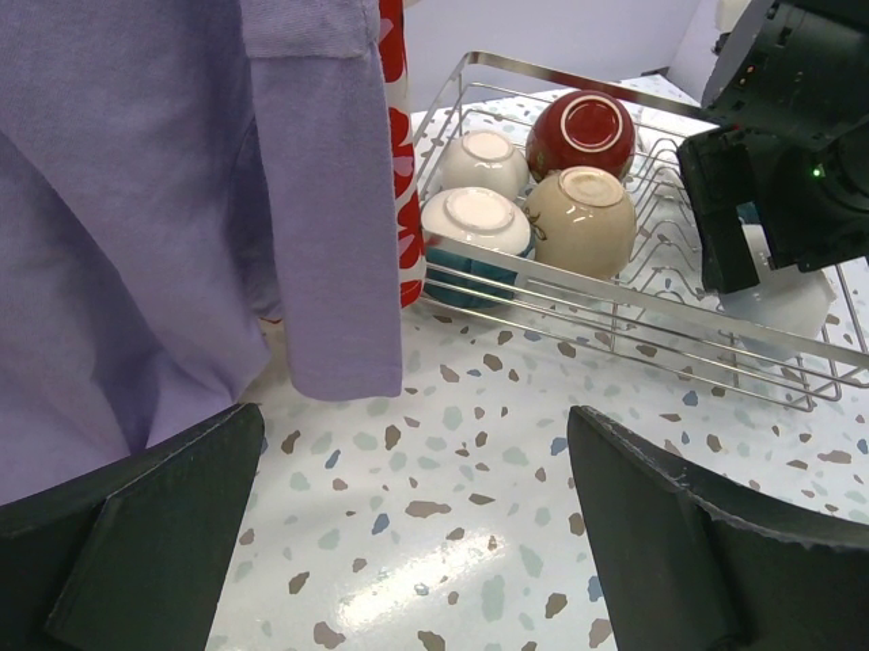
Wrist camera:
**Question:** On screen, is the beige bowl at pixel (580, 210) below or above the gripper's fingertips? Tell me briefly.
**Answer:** The beige bowl at pixel (580, 210) appears above the gripper's fingertips in the photo.

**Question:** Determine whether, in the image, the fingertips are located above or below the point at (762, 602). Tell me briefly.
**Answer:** In the image, the fingertips are above the point at (762, 602).

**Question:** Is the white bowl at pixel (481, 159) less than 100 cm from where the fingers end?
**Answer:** Yes

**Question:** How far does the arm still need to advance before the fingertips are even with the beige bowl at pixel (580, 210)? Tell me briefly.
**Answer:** Around 30.0 cm forward.

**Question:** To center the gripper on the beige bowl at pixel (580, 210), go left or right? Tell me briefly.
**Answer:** Right, no doubt.

